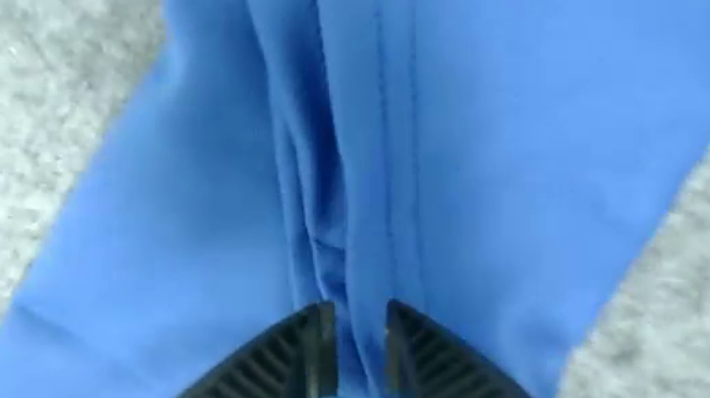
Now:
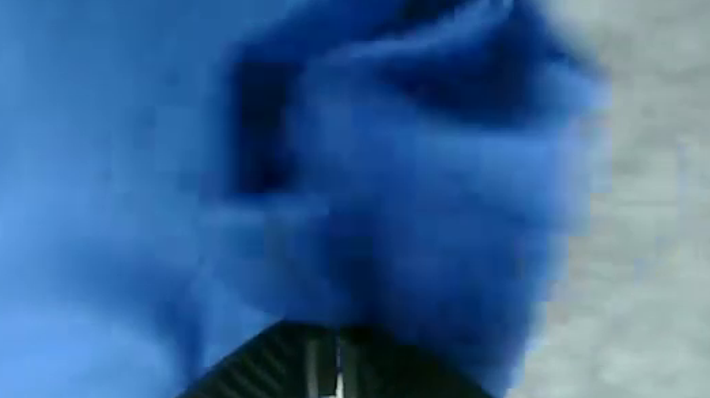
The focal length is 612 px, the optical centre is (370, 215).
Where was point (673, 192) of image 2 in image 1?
out of view
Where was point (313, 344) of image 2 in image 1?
on the gripper
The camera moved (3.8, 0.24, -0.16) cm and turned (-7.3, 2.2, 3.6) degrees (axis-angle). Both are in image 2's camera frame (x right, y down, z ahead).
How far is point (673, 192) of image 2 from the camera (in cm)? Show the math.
Same point in image 1: out of view, so can't triangulate
Depth: about 15.3 cm
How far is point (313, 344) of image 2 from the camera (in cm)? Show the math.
Same point in image 1: it moves with the camera, so can't triangulate
Depth: about 11.9 cm
